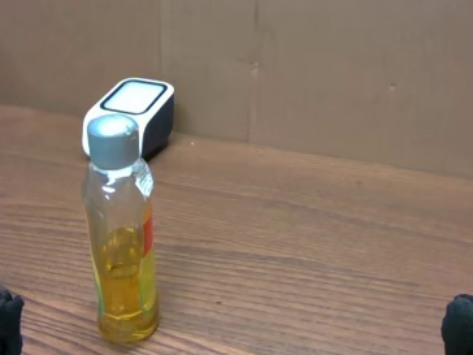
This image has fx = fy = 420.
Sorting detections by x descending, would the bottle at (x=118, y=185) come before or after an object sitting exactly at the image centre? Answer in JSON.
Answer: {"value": "after"}
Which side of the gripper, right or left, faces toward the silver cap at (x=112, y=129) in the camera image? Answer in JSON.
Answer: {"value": "left"}
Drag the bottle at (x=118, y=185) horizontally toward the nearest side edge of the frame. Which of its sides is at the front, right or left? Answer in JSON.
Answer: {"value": "left"}
